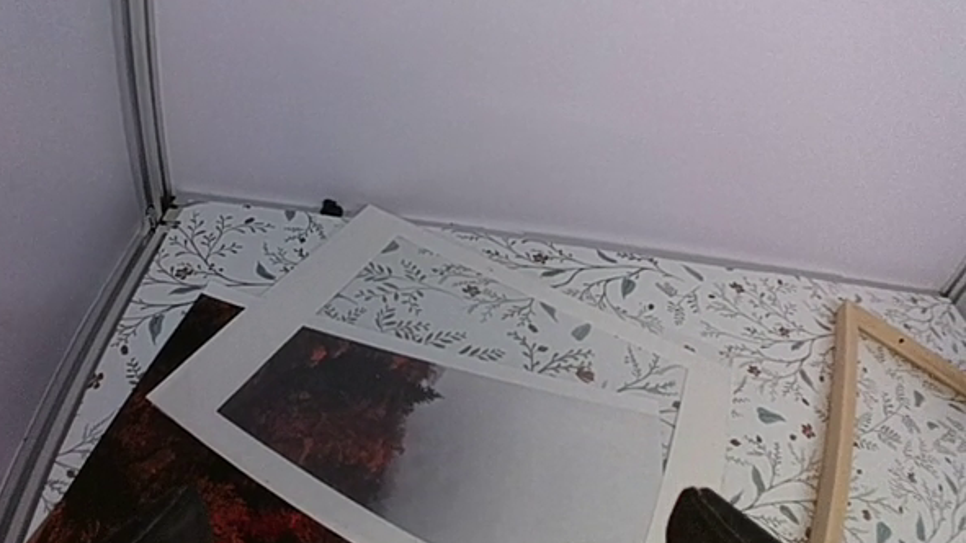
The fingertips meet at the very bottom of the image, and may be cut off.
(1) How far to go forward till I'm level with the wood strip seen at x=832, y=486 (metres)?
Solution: 0.174 meters
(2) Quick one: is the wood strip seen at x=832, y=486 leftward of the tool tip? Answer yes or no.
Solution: no
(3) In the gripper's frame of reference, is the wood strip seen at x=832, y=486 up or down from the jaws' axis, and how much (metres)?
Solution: down 0.248 meters
